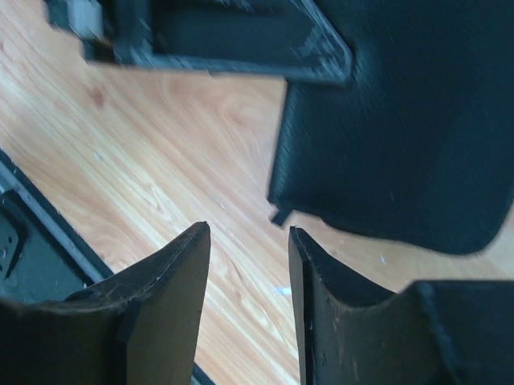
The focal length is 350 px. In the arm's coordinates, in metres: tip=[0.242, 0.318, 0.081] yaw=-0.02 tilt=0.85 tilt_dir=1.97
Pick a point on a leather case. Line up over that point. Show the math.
Leather case: pixel (408, 144)
Spot straight below the gripper: (298, 208)
Offset right in the picture ≈ 0.061 m
Offset up in the picture ≈ 0.037 m
Picture right, in the arm's axes = (cos(yaw), sin(yaw)) = (cos(-0.02), sin(-0.02)) = (1.000, -0.020)
Picture up, in the arm's axes = (-sin(yaw), cos(yaw)) = (0.020, 1.000)
Move = offset right × picture right + offset up × picture up = 0.061 × (1.000, -0.020) + 0.037 × (0.020, 1.000) = (0.062, 0.036) m
New position = tip + move = (0.242, 0.318) + (0.062, 0.036) = (0.304, 0.354) m
Distance to move = √(0.062² + 0.036²) = 0.072 m
Lined up to begin with (within 0.02 m)? 0.072 ≥ 0.02, so no
